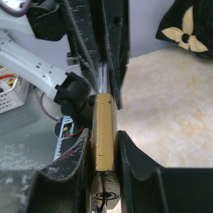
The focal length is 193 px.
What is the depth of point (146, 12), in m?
0.647
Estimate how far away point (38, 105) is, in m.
0.700
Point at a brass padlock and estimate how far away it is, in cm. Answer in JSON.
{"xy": [105, 128], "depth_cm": 10.6}
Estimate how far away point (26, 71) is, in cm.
43.3
